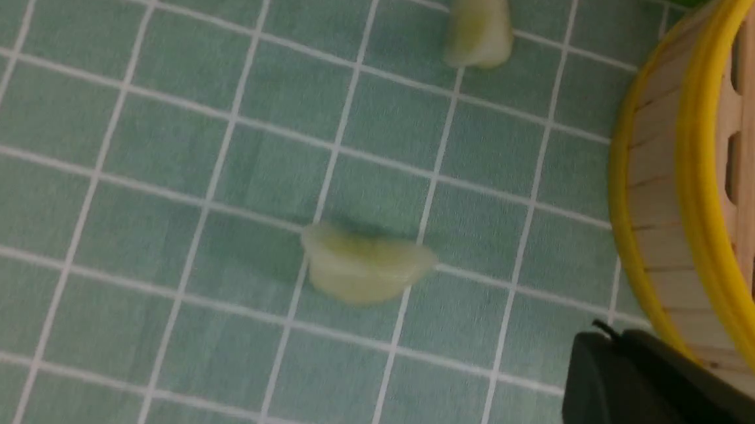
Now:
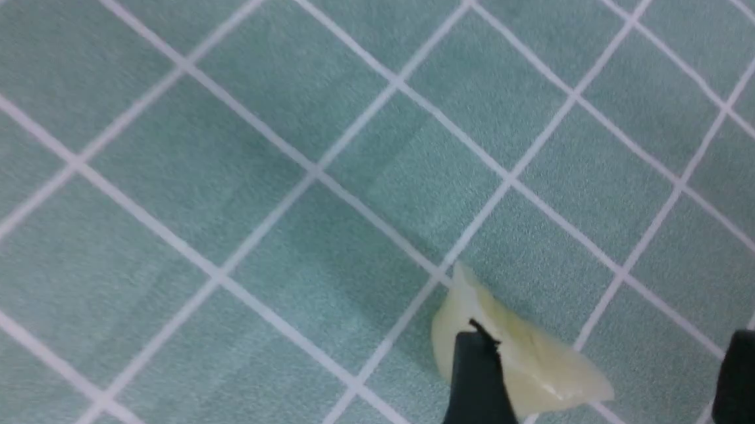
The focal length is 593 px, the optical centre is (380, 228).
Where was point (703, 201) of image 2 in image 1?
[480, 100]
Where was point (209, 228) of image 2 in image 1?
[158, 269]
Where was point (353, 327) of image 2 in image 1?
[272, 288]
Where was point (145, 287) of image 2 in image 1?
[137, 319]
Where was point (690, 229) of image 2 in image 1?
[477, 124]
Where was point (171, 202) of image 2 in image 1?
[128, 264]
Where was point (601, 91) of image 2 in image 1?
[378, 57]
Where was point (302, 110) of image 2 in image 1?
[181, 169]
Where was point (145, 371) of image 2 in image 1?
[159, 365]
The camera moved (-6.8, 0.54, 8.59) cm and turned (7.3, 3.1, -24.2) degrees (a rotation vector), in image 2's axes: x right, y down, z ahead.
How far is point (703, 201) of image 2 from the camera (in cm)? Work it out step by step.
In image 1: (480, 100)
Lens distortion: small
With the camera's turn undone = (480, 100) rotated by (-7.3, -3.1, 24.2) degrees = (474, 220)
Shift in x = 474 − 703 = -229 px
Pixels from centre = 474 − 380 = 94 px
Depth = (focal length × move right − pixels from centre × move ahead) / shift = (593 × (-6.8) − 94 × 8.59) / (-229) = (-4032.4 − 807.46) / (-229) = -4839.86 / (-229) = 21.1 cm
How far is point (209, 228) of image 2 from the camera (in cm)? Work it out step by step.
In image 1: (158, 269)
Lens distortion: small
With the camera's turn undone = (158, 269) rotated by (-7.3, -3.1, 24.2) degrees = (107, 240)
Shift in x = 107 − 209 = -102 px
Pixels from centre = 107 − 380 = -273 px
Depth = (focal length × move right − pixels from centre × move ahead) / shift = (593 × (-6.8) − (-273) × 8.59) / (-102) = (-4032.4 − (-2345.07)) / (-102) = -1687.33 / (-102) = 16.5 cm
